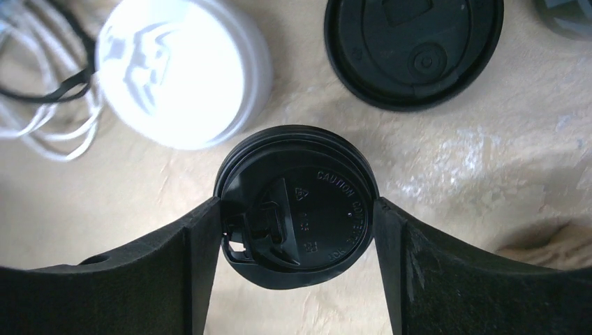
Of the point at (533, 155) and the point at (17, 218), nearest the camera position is the point at (533, 155).
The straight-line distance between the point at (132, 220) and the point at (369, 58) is 225 millimeters.
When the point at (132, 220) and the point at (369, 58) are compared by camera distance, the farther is the point at (132, 220).
